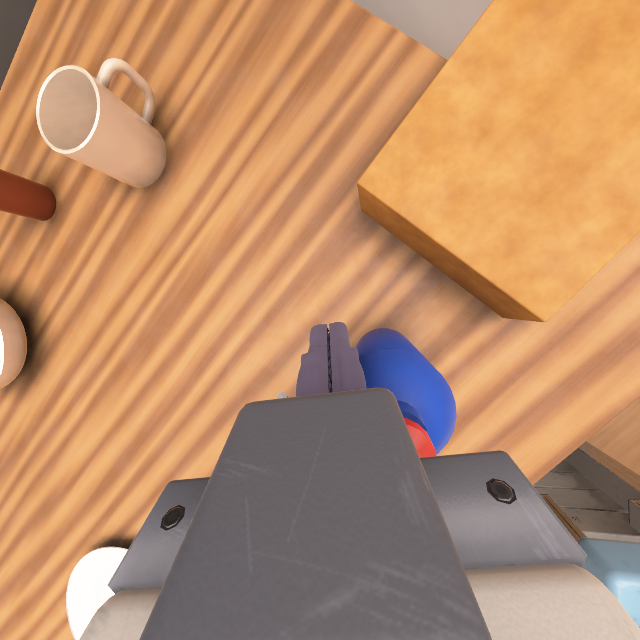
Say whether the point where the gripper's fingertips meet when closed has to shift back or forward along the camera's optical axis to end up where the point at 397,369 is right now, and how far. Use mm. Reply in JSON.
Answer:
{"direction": "back", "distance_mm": 32}

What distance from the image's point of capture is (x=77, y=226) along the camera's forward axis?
0.388 metres

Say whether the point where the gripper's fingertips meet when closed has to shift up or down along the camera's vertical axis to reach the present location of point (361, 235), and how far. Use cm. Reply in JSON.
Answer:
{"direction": "up", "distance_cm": 11.1}

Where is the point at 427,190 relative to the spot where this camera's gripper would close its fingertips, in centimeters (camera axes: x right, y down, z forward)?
(8.6, -12.2, 4.6)

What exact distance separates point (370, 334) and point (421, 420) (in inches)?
5.91

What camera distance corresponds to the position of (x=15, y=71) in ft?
1.301

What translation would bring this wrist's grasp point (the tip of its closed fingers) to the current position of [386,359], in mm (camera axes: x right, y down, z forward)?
(32, 13, -26)

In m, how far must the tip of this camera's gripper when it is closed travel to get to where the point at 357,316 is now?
0.141

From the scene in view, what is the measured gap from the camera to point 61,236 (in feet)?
1.300

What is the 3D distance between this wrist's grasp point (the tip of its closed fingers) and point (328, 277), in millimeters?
153

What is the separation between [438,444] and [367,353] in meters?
0.062

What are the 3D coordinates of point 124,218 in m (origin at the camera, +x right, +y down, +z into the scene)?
(-0.290, -0.151, 0.368)

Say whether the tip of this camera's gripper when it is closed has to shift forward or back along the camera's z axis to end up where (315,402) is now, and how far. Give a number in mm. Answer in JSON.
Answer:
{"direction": "back", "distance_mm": 121}

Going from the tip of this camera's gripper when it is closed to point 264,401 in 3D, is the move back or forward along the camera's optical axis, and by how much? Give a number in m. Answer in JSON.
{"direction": "back", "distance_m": 0.118}

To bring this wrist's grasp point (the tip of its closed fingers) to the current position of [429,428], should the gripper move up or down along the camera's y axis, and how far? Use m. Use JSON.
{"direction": "down", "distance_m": 0.045}

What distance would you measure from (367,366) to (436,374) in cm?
3.8

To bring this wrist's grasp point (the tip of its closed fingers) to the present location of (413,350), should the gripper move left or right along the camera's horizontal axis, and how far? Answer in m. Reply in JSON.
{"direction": "right", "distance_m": 0.057}

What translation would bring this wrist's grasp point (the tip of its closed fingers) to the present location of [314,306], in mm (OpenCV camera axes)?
(-13, -27, 145)

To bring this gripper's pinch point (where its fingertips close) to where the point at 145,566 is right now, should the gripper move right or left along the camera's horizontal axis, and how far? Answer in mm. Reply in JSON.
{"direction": "left", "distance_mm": 39}

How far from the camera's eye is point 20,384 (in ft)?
1.432
